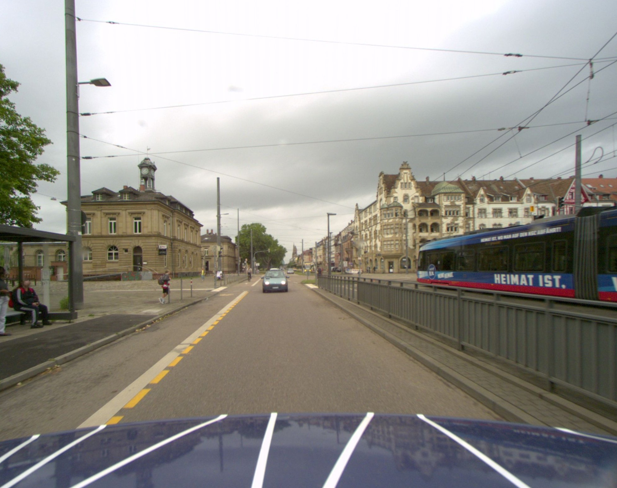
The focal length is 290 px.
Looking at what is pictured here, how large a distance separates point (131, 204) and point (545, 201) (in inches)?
3370

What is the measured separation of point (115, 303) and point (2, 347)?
8.11 metres

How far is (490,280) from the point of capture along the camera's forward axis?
15.4m

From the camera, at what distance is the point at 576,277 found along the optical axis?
11425 mm

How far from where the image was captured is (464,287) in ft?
57.5

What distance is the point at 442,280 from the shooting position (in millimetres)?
19612

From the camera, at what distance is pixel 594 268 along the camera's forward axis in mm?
10811

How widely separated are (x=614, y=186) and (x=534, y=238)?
308ft

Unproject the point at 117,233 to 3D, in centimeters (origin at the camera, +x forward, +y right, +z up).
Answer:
(3470, -2508, 142)

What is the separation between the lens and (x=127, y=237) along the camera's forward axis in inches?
1366

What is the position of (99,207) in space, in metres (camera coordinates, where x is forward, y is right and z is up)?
(35.65, -28.15, 4.94)

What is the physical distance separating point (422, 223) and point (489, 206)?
1642 centimetres

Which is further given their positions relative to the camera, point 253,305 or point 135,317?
point 253,305

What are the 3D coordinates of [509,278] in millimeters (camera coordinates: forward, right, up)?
(14233, 9072, -1651)

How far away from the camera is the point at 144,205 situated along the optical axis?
35318mm

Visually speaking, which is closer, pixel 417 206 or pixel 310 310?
pixel 310 310

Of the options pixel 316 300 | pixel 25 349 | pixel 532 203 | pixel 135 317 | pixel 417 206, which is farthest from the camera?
pixel 532 203

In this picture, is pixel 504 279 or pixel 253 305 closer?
pixel 253 305

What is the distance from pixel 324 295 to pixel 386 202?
58786 mm

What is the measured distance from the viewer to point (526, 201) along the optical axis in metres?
72.7

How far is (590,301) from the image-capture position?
10.9 meters

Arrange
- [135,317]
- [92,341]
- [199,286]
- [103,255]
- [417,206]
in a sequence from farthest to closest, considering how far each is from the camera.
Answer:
1. [417,206]
2. [103,255]
3. [199,286]
4. [135,317]
5. [92,341]

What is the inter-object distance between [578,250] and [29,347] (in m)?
16.8
